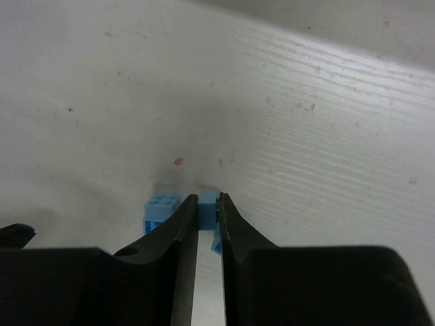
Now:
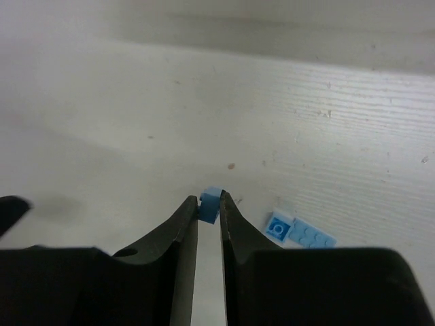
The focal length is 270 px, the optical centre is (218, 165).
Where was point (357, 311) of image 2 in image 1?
on the gripper
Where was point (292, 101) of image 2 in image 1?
[267, 85]
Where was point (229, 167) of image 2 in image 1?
[175, 162]
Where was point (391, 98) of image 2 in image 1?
[392, 100]
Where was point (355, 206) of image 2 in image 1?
[323, 225]
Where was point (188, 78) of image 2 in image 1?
[125, 30]
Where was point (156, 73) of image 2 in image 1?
[78, 15]
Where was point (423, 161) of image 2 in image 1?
[410, 182]
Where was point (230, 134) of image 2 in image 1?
[180, 119]
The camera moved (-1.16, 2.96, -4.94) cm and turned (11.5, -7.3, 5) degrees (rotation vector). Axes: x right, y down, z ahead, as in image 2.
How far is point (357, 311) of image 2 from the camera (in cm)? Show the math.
Match in image 1: it moves with the camera, so can't triangulate
Depth: about 2.9 cm
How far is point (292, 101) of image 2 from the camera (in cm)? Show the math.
Match in image 1: (267, 85)
Lens distortion: small
With the camera's turn undone = (267, 85) rotated by (-11.5, 7.3, -5) degrees = (296, 135)
Parallax in y = 135 - 101 = 34 px
Pixels from centre = 135 - 165 = -30 px
Depth = (focal length * move down - pixels from centre * move ahead) / parallax = (270 * 2.96 - (-30) * (-4.94)) / 34 = (799.2 - 148.2) / 34 = 651 / 34 = 19.1 cm
